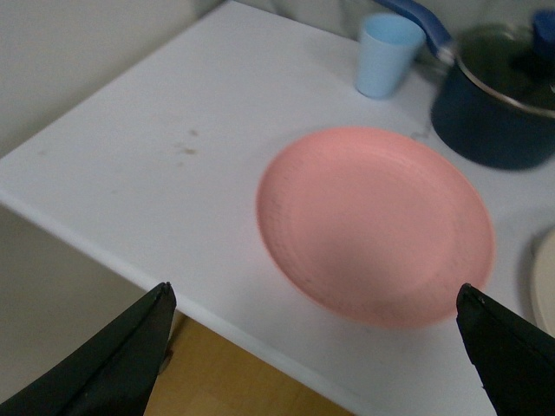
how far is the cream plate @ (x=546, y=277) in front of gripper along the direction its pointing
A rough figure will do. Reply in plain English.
18 centimeters forward.
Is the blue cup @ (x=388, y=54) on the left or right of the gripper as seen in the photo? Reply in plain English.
Right, that's it.
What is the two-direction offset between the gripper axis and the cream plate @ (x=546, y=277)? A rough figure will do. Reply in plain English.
Go 25 centimeters to the right and 15 centimeters down.
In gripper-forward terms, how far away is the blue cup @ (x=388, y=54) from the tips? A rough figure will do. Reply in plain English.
The blue cup @ (x=388, y=54): 39 centimeters.
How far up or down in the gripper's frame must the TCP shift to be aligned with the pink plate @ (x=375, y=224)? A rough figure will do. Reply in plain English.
The TCP, moving up or down in gripper coordinates to center on the pink plate @ (x=375, y=224), needs to go 12 centimeters down.
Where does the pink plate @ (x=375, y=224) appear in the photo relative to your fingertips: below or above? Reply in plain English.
In the photo, the pink plate @ (x=375, y=224) is above the fingertips.
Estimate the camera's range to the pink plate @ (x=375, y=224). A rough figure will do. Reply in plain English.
36 centimeters from the camera.
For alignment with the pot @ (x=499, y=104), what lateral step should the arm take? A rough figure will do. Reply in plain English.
22 centimeters to the right, approximately.
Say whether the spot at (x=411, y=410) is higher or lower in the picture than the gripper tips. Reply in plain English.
In the picture, the spot at (x=411, y=410) appears lower than the gripper tips.
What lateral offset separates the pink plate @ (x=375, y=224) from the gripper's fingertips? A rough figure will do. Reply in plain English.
It comes to 9 centimeters to the right.
